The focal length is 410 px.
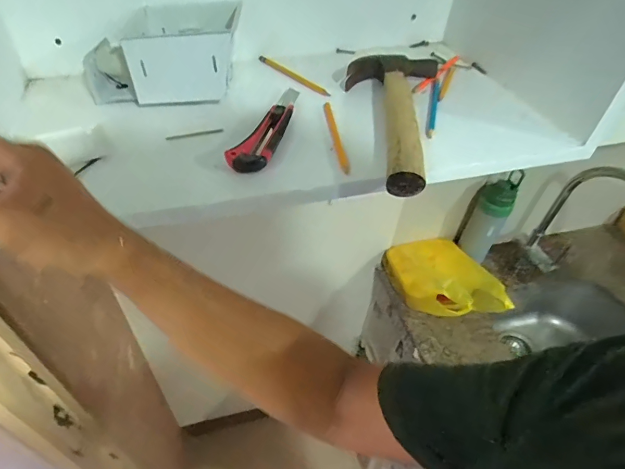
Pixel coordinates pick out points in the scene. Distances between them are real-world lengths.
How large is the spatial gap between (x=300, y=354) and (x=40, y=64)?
56.2cm

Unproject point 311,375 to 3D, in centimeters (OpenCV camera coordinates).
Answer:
(-0.1, 12.6, 36.6)

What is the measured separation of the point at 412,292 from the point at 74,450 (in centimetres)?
77.7

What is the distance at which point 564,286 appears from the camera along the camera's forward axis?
3.972 ft

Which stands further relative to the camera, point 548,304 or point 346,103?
point 548,304

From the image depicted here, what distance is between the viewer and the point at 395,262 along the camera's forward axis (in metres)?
1.10

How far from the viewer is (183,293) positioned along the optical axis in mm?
327

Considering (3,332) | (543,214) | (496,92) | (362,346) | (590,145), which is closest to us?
(3,332)

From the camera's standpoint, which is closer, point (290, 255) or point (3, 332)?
point (3, 332)

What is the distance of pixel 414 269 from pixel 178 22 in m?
0.81

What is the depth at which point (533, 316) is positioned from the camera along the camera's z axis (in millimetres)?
1266

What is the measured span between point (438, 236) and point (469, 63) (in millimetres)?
567

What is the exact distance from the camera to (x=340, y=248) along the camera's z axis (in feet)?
4.03

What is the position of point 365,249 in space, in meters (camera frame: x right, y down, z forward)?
(0.155, 0.045, 1.214)

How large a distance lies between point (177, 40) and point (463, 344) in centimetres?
91.2

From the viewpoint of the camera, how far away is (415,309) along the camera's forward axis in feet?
3.46

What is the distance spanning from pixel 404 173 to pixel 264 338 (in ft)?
0.67

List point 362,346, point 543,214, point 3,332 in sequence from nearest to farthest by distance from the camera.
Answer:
point 3,332
point 543,214
point 362,346

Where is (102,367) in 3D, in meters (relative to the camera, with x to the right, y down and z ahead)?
(-0.420, 0.266, 0.786)

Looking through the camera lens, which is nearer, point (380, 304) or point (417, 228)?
point (417, 228)

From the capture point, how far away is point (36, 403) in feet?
1.49

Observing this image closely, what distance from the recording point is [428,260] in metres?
1.10

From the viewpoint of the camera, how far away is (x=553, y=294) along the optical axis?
121.8cm
